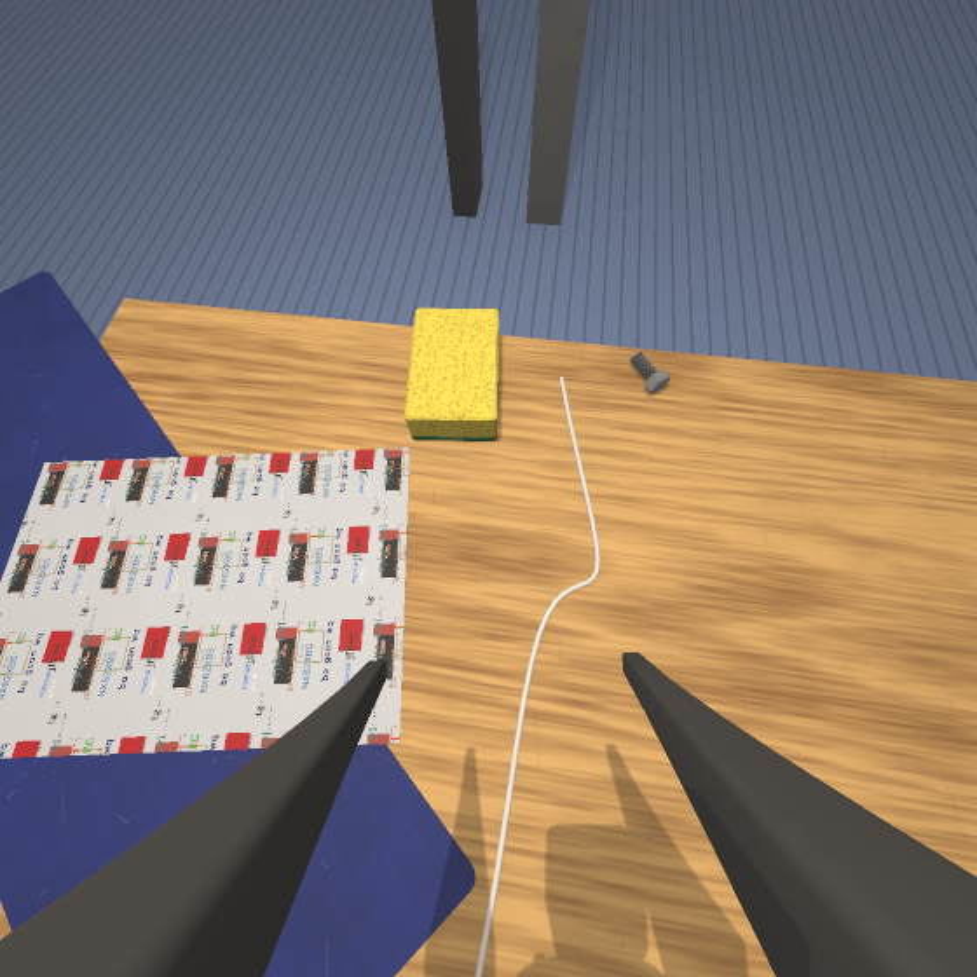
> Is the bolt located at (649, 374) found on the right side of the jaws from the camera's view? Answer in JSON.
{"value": true}
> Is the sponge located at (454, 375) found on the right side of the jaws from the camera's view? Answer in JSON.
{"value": false}
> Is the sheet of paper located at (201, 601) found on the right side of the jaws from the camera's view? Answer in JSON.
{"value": false}
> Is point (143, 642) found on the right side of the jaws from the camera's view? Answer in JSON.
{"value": false}
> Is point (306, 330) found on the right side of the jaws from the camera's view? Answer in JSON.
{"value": false}
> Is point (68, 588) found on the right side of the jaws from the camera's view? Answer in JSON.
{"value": false}
